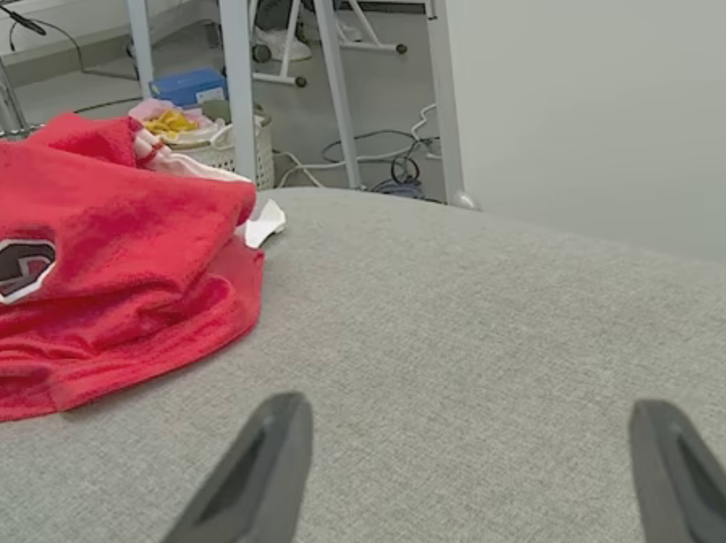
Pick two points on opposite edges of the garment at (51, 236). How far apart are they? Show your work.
Actual span ≈ 12.9 cm
Endpoints: (31, 136), (85, 402)
Span in the image = √((85 - 31)² + (402 - 136)²) = 271 px
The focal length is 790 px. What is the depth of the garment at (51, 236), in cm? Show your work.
Distance = focal length · actual span / span in the image = 790 · 12.9 / 271 = 37.6 cm
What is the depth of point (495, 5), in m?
0.725
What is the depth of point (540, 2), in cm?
68.9
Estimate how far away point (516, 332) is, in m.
0.371
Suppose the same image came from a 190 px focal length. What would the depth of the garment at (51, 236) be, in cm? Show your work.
Distance = focal length · actual span / span in the image = 190 · 12.9 / 271 = 9.0 cm
